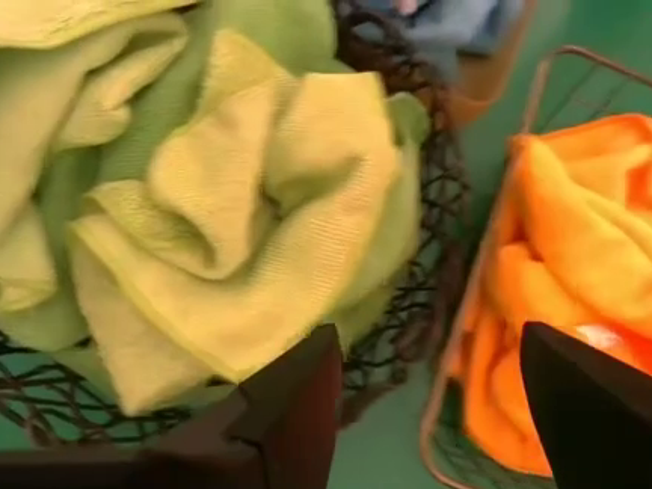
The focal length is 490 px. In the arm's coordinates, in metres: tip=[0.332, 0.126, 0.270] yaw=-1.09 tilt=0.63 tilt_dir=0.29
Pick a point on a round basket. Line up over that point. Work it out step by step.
Round basket: at (9, 375)
Going straight down, the gripper lands at: (346, 385)
Offset right in the picture ≈ -0.189 m
Offset up in the picture ≈ 0.001 m
Picture right, in the arm's axes = (cos(yaw), sin(yaw)) = (cos(-1.09), sin(-1.09)) = (0.462, -0.887)
Picture up, in the arm's axes = (-sin(yaw), cos(yaw)) = (0.887, 0.462)
Move = offset right × picture right + offset up × picture up = -0.189 × (0.462, -0.887) + 0.001 × (0.887, 0.462) = (-0.086, 0.168) m
Target = tip + move = (0.332, 0.126) + (-0.086, 0.168) = (0.246, 0.294) m
Length of the move = √((-0.086)² + 0.168²) = 0.189 m
Lined up to begin with (within 0.02 m)? 0.189 ≥ 0.02, so no
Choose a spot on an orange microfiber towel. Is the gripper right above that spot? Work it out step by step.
Orange microfiber towel: at (616, 263)
Going straight down, the gripper lands at: (346, 385)
Offset right in the picture ≈ 0.164 m
Offset up in the picture ≈ 0.074 m
Picture right, in the arm's axes = (cos(yaw), sin(yaw)) = (cos(-1.09), sin(-1.09)) = (0.462, -0.887)
Picture up, in the arm's axes = (-sin(yaw), cos(yaw)) = (0.887, 0.462)
Move = offset right × picture right + offset up × picture up = 0.164 × (0.462, -0.887) + 0.074 × (0.887, 0.462) = (0.141, -0.111) m
Target = tip + move = (0.332, 0.126) + (0.141, -0.111) = (0.473, 0.015) m
Length of the move = √(0.141² + (-0.111)²) = 0.179 m
Lined up (within 0.02 m)? 0.179 ≥ 0.02, so no
